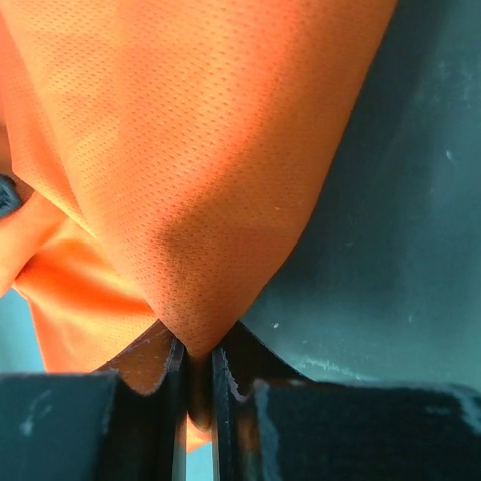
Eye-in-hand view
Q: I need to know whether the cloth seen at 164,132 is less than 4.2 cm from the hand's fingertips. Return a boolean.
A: False
